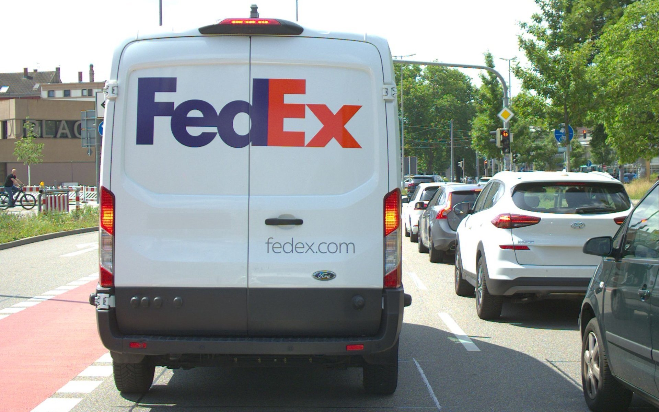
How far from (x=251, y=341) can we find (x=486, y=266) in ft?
18.3

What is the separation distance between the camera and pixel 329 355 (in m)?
7.19

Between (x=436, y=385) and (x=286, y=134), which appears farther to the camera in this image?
(x=436, y=385)

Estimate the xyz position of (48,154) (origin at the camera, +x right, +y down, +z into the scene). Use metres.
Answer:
(-18.84, -3.18, 79.48)

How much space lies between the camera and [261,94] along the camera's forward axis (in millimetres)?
7339

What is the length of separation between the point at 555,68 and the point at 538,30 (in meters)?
1.49

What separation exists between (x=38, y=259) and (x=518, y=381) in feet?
47.2

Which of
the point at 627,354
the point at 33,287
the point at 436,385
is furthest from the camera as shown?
the point at 33,287

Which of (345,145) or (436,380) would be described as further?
(436,380)

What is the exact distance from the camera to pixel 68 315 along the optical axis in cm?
1326

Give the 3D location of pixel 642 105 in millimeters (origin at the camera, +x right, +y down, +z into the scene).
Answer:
(9924, -3020, 37051)

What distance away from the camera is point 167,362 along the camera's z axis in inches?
315

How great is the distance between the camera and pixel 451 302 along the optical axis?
1494cm

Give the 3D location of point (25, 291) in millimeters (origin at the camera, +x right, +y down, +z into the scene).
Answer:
(-4085, 1200, 15897)

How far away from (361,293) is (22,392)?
283 cm

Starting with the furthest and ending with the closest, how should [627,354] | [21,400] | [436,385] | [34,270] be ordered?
[34,270]
[436,385]
[21,400]
[627,354]

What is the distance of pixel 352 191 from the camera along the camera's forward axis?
732cm

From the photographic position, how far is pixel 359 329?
720cm

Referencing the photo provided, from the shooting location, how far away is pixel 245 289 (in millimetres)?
7249

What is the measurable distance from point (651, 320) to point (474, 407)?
1947 mm

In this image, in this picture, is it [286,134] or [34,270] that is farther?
[34,270]

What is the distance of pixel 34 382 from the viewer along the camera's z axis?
887 cm

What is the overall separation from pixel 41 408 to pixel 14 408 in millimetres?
184
